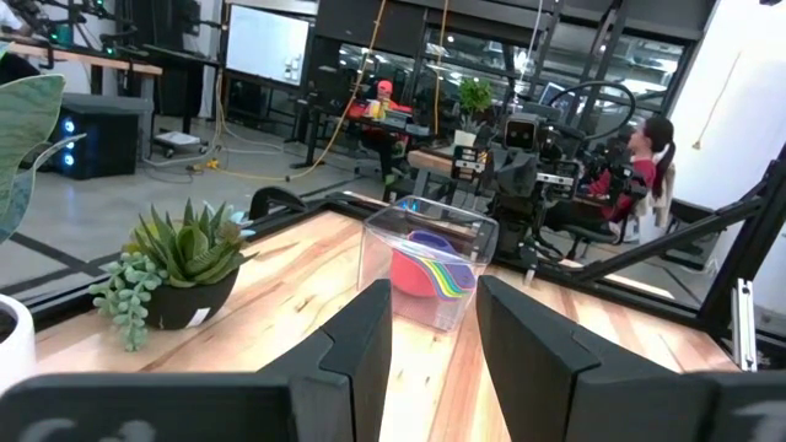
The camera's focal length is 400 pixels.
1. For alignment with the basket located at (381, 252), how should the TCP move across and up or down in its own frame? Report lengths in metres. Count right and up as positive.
(-0.03, -0.14)
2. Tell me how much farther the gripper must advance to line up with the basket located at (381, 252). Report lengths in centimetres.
35
